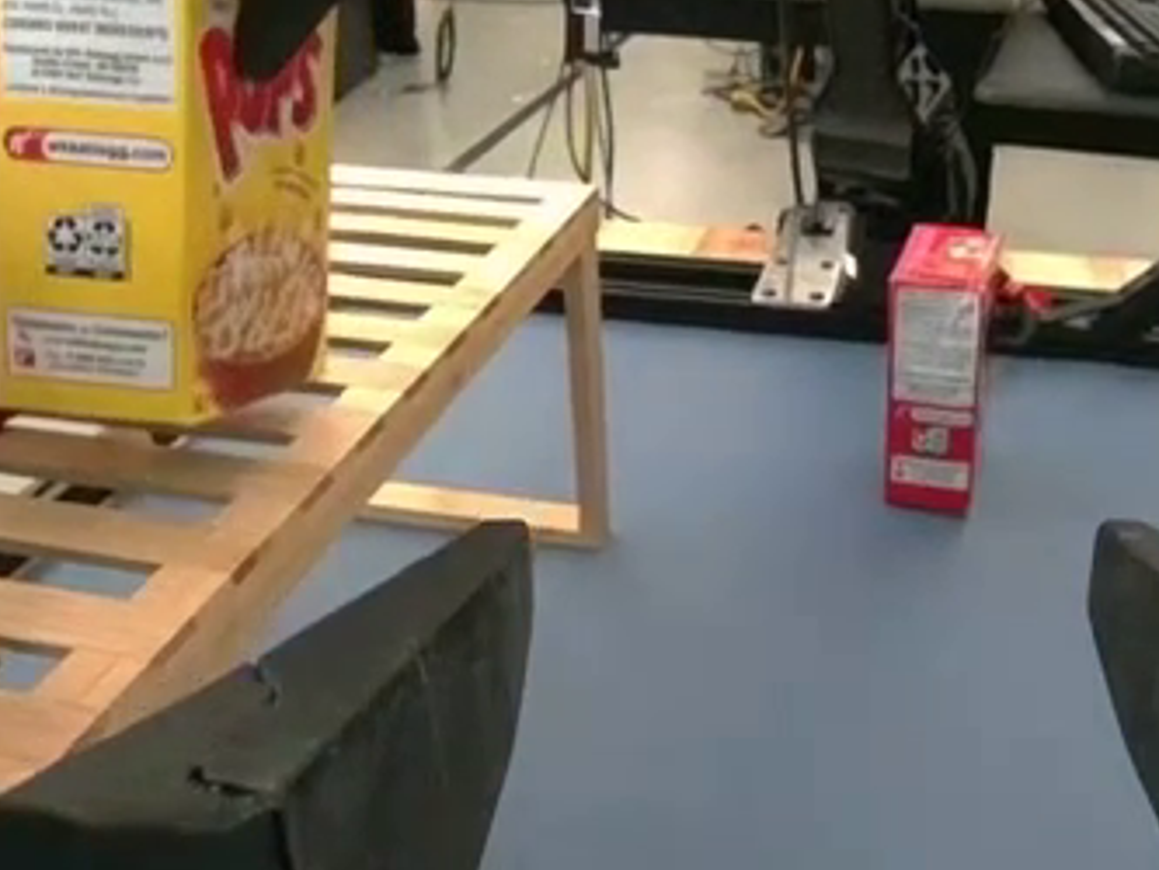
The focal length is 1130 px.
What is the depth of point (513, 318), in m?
0.37
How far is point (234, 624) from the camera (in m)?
0.23
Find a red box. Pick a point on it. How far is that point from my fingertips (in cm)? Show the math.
Where the fingertips would meet: pixel (817, 570), depth ≈ 11.0 cm
Red box: pixel (948, 269), depth ≈ 49.8 cm
Forward = object depth - fingertip depth = 49.8 - 11.0 = 38.8 cm
Right of the fingertips ≈ 9.4 cm
Down from the fingertips ≈ -6.5 cm
Distance = √(forward² + right² + down²) = √(38.8² + 9.4² + (-6.5)²) = 40.4 cm
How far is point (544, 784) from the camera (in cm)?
39.5
